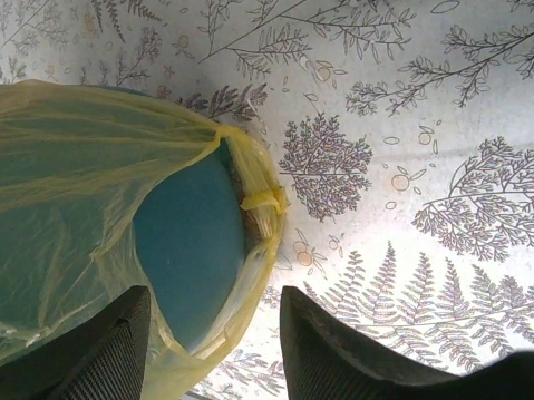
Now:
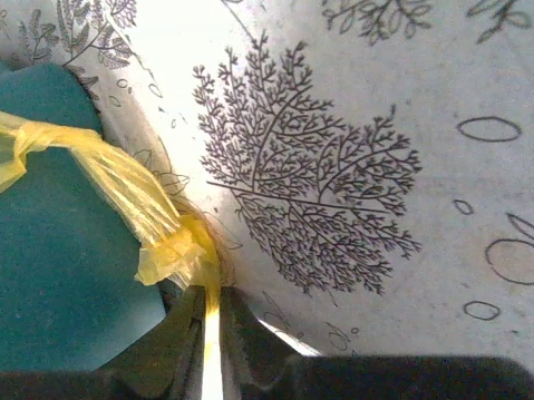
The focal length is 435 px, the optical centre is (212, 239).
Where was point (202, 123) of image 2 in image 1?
[285, 145]
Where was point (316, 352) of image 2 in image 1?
[321, 256]
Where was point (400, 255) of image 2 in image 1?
[364, 190]
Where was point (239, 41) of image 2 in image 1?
[312, 113]
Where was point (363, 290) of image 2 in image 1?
[348, 210]
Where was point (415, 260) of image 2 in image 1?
[369, 190]
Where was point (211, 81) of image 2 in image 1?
[295, 127]
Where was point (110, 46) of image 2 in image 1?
[243, 112]
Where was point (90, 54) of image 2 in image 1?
[228, 114]
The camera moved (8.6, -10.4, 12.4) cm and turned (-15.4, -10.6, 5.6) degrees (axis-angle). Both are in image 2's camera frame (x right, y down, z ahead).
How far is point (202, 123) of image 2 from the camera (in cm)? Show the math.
Same point in image 1: (285, 145)
Lens distortion: small
Corrected for the turn = (285, 145) rotated by (15.4, 10.6, -5.6) degrees = (367, -10)
Disparity in x = 367 − 202 = 165 px
Pixels from centre = 367 − 212 = 155 px
Depth = (focal length × move right − pixels from centre × move ahead) ÷ disparity = (435 × 8.6 − 155 × 12.4) ÷ 165 = (3741 − 1922) ÷ 165 = 1819 ÷ 165 = 11.0 cm
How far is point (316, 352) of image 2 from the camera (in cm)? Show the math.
Same point in image 1: (321, 256)
Lens distortion: small
Corrected for the turn = (321, 256) rotated by (15.4, 10.6, -5.6) degrees = (412, 118)
Disparity in y = 118 − 352 = -234 px
Pixels from centre = 118 − 239 = -121 px
Depth = (focal length × move down − pixels from centre × move ahead) ÷ disparity = (435 × (-10.4) − (-121) × 12.4) ÷ (-234) = (-4524 − (-1500.4)) ÷ (-234) = -3023.6 ÷ (-234) = 12.9 cm
